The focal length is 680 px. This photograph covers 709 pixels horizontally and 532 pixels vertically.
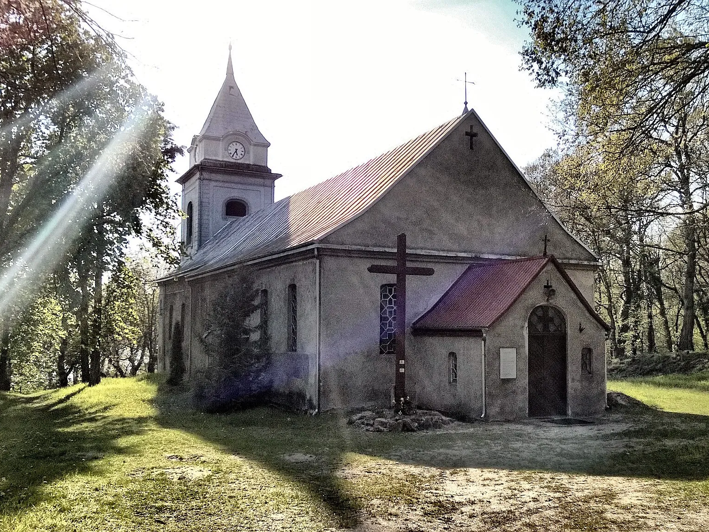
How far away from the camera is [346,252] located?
59.9 ft

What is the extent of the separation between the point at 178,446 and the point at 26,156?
12.2 metres

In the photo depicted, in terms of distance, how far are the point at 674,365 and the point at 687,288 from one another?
447 centimetres

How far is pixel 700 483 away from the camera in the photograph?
8808 millimetres

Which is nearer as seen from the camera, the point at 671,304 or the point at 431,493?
the point at 431,493

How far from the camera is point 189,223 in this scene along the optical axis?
36.3 metres

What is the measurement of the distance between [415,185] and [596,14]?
364 inches

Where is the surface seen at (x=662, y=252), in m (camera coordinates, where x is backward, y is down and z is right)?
(-38.83, -0.78, 17.89)

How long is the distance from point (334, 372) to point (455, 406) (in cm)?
330

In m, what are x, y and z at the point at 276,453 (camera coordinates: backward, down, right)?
(-12.26, 3.39, -1.42)

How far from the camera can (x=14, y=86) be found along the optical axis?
720 centimetres

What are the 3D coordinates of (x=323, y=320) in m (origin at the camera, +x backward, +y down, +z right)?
(-17.85, 1.44, -0.81)

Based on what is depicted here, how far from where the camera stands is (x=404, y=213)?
19221mm

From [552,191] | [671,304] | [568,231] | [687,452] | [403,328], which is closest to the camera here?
[687,452]

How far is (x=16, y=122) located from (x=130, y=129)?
3324 mm

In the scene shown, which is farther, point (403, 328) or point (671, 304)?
point (671, 304)

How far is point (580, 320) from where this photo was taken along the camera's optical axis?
17.6 meters

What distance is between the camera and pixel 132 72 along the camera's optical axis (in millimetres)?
7214

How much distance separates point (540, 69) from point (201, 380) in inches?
514

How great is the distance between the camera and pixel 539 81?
11.4 meters

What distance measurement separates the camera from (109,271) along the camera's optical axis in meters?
22.0

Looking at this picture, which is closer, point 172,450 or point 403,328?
point 172,450

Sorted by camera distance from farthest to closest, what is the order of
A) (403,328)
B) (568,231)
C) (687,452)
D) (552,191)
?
(552,191) → (568,231) → (403,328) → (687,452)
